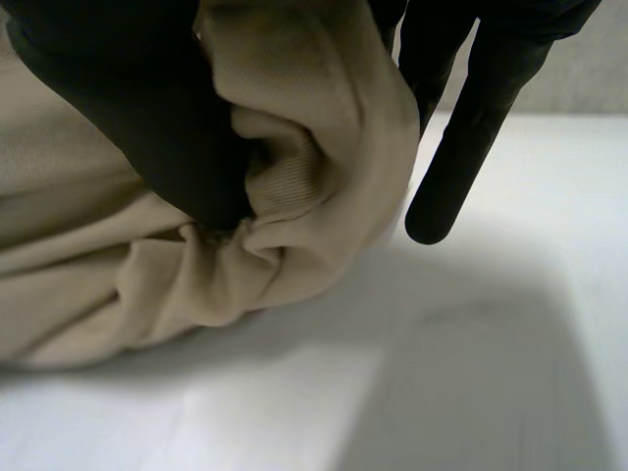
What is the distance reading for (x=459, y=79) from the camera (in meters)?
0.55

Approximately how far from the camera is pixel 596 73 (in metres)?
0.49

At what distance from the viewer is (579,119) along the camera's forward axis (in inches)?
19.07

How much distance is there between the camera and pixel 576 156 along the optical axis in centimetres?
32.2

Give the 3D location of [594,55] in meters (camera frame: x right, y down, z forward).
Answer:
(0.356, -0.222, 0.481)

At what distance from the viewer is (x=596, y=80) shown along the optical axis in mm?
490

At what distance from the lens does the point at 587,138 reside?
378mm

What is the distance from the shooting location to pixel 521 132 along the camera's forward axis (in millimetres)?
423

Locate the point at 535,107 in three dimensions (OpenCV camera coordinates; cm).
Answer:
(31.1, -17.3, 53.0)

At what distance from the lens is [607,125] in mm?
440

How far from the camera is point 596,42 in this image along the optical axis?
47.6 cm
